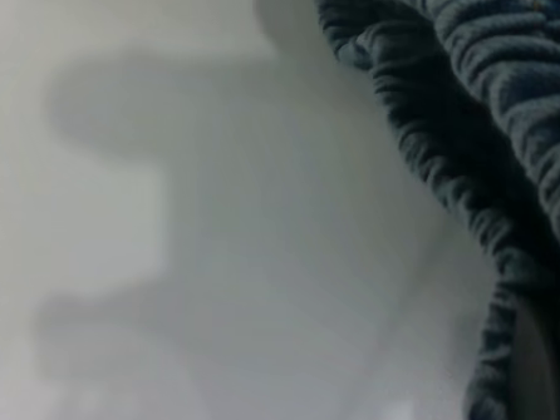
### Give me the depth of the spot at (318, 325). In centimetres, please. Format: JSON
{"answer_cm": 24.0}

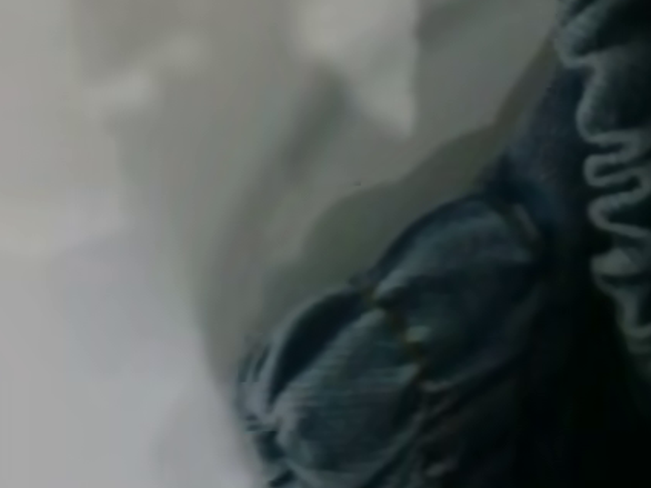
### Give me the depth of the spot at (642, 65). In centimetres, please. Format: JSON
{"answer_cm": 11.5}

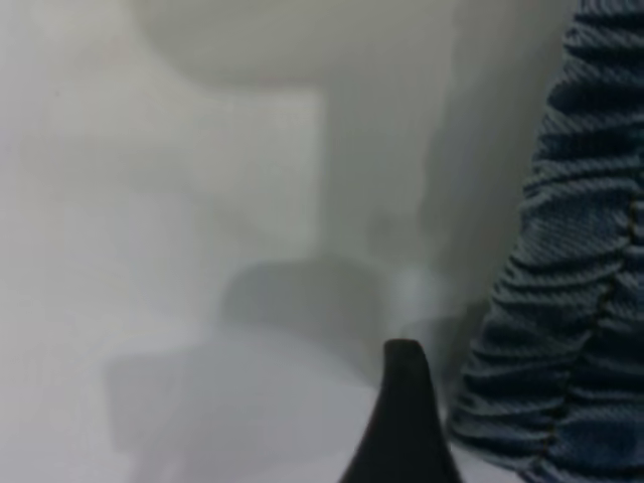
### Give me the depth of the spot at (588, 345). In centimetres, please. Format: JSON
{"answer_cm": 11.0}

